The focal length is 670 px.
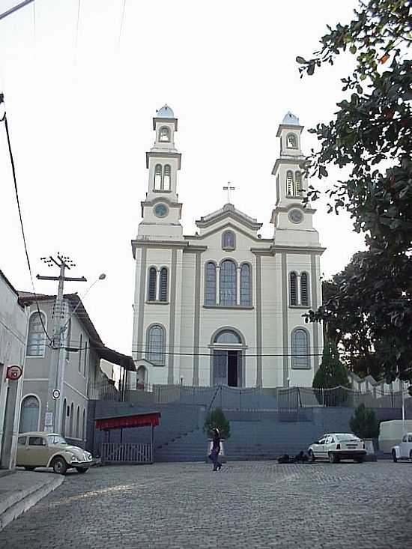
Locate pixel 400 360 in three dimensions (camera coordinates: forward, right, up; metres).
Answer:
(9.10, 2.65, -1.17)

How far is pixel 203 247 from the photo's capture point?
44594 millimetres

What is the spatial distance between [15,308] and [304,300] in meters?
28.4

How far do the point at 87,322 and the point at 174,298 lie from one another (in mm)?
11056

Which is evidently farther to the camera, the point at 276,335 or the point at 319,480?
the point at 276,335

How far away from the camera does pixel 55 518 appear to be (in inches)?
416

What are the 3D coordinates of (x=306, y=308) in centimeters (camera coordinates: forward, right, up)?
(4309, 646, -223)

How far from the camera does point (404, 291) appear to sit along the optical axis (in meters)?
8.95

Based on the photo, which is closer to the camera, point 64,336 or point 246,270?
point 64,336

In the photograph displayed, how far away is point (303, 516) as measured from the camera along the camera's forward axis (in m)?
10.2

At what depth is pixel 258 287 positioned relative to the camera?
44.2 m

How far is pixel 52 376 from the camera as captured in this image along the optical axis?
24.3 metres

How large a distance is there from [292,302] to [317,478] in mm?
25990

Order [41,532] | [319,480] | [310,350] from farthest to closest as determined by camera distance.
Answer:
[310,350] > [319,480] > [41,532]

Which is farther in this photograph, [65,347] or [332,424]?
[332,424]

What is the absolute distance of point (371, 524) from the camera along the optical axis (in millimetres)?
9320

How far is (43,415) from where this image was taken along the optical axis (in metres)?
27.2

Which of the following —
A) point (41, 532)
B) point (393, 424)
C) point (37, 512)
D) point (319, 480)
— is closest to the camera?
point (41, 532)

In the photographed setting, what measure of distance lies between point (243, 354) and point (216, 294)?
173 inches

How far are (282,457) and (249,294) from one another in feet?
61.1

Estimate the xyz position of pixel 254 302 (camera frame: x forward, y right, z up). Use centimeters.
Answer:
(4369, 316, -186)

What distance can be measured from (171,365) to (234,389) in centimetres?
497

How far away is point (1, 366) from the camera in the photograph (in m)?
16.6
